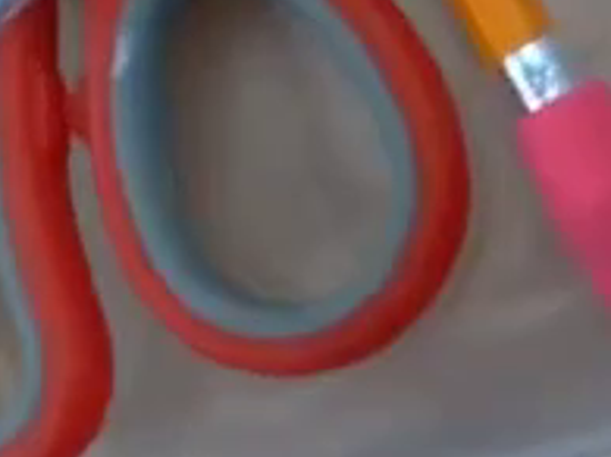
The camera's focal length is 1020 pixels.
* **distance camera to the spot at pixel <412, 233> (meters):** 0.109
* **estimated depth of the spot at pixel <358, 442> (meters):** 0.119
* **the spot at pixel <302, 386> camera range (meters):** 0.121
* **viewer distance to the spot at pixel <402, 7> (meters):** 0.120
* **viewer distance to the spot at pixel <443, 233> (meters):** 0.108
